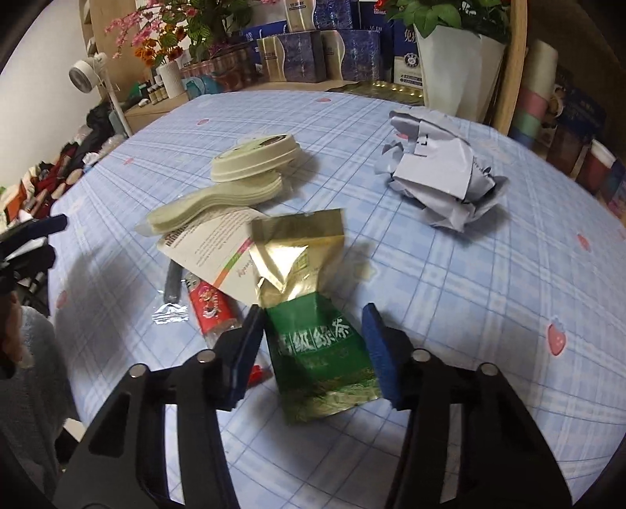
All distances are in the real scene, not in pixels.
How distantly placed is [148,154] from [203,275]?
334 millimetres

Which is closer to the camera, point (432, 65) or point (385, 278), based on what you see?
point (385, 278)

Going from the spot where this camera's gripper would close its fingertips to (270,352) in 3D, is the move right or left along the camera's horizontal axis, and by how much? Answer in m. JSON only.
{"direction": "left", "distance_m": 0.022}

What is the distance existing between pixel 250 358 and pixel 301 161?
0.651ft

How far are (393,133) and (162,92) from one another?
128.2cm

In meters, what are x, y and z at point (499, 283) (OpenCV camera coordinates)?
(0.130, 0.023, 0.131)

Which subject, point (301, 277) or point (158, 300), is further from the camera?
point (158, 300)

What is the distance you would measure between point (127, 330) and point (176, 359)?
0.181 feet

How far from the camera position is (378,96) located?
0.44 metres

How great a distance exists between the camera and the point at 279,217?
0.405ft

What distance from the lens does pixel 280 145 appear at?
18.6 centimetres

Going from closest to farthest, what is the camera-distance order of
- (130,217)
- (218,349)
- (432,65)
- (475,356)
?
1. (218,349)
2. (475,356)
3. (130,217)
4. (432,65)

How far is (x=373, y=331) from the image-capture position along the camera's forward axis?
0.10m

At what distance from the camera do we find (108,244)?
192mm

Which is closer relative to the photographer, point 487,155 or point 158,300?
point 158,300

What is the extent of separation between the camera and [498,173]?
0.21m

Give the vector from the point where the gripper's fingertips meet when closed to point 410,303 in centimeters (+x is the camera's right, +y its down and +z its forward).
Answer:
(5.6, -0.5, 0.3)

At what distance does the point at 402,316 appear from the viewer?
12.8cm

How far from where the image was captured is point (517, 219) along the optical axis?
165 millimetres

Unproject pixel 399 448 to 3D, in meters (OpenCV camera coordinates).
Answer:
(0.042, 0.097, 0.083)

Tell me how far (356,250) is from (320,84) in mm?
598

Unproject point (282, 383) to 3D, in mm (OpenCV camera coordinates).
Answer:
(-15, 63, 102)

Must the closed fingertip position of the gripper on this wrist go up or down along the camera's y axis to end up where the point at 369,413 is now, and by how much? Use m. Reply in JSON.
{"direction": "down", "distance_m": 0.044}

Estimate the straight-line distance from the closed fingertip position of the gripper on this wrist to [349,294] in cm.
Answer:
2.5

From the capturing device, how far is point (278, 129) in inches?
11.47

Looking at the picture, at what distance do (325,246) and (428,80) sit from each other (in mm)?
405

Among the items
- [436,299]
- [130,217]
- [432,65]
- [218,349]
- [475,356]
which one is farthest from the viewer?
[432,65]
